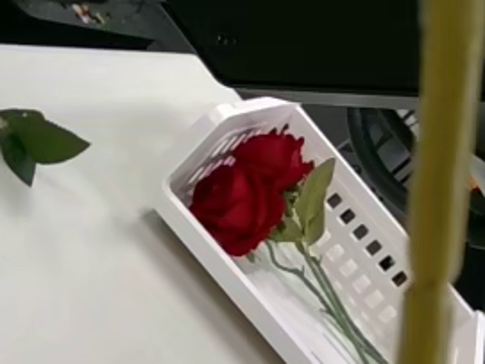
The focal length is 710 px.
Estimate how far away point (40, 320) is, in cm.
47.3
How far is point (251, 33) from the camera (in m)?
0.10
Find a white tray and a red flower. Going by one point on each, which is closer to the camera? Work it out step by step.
White tray: at (364, 250), depth ≈ 86.3 cm
Red flower: at (238, 210), depth ≈ 67.7 cm
Comparison: 67.7 < 86.3
Answer: red flower
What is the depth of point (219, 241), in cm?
68.0
